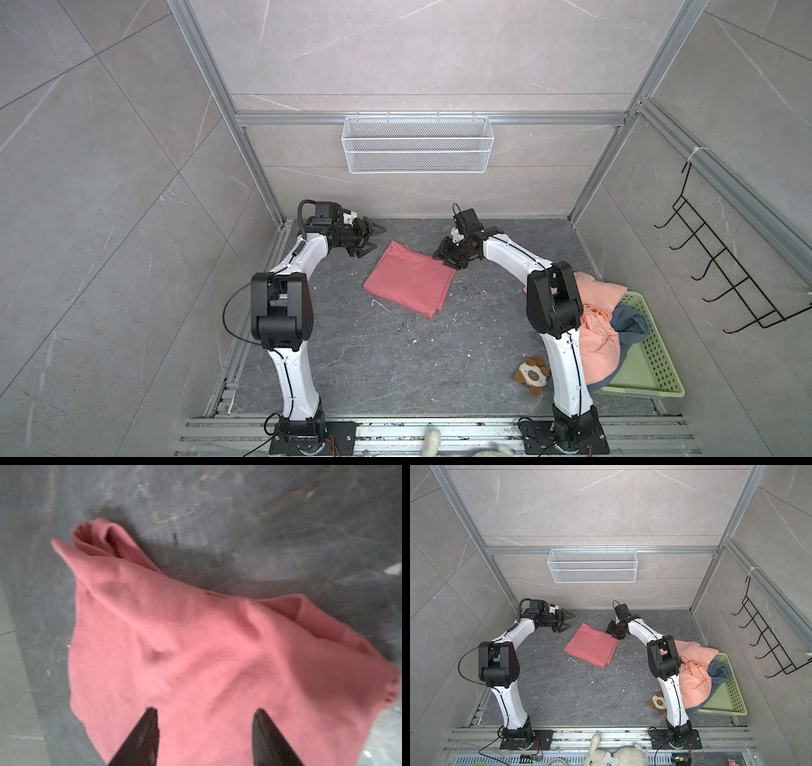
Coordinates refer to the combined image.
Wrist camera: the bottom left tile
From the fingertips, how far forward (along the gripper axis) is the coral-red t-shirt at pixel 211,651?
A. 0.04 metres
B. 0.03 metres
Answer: A
